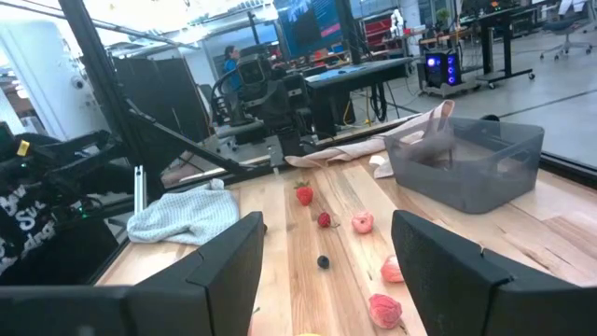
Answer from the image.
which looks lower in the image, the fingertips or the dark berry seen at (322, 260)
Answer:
The dark berry seen at (322, 260) is lower in the image.
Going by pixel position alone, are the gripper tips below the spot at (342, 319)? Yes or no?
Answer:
No.
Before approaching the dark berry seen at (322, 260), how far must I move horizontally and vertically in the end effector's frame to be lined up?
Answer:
Move the gripper 0.7 inches right and 7.1 inches down.
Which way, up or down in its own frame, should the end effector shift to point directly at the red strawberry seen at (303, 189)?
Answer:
Move the gripper down.
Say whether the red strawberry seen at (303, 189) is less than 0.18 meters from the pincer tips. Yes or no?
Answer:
No
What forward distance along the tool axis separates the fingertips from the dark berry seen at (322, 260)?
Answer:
Around 8.6 inches forward.
